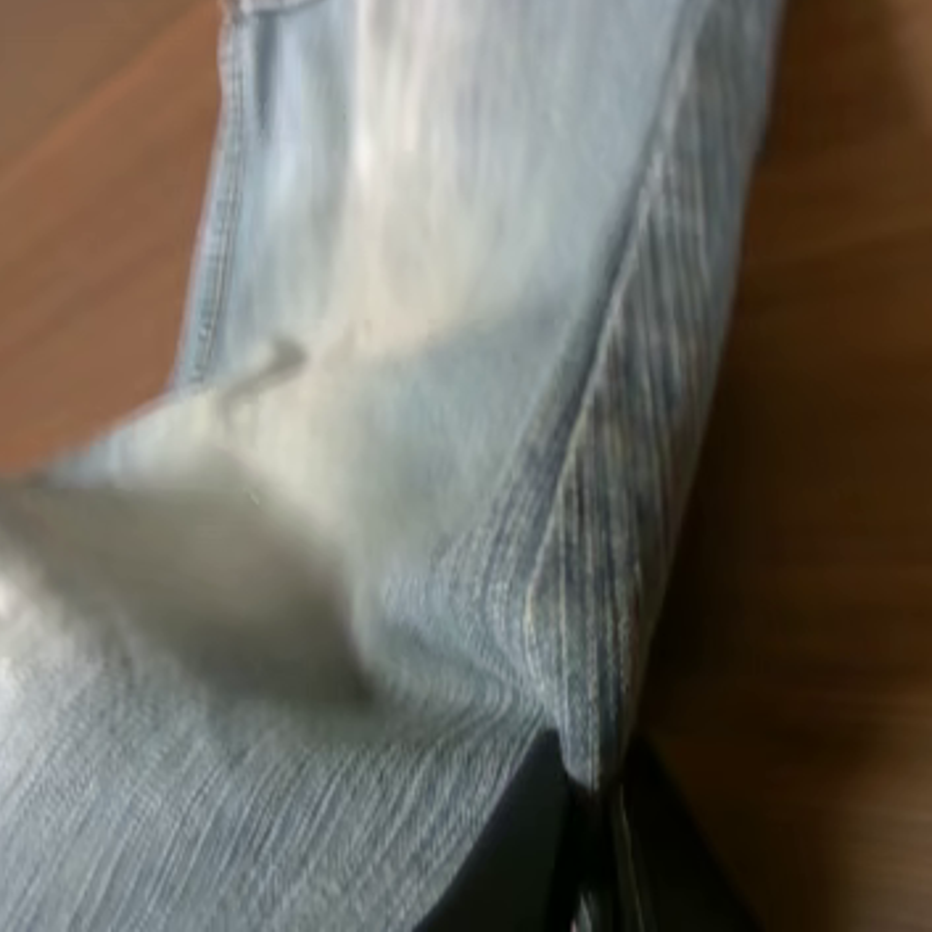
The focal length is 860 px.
the garment at pixel (x=165, y=679) camera distance = 18.2 cm.
fingertip-to-garment at pixel (x=165, y=679) lateral offset = Left by 9.1 cm.
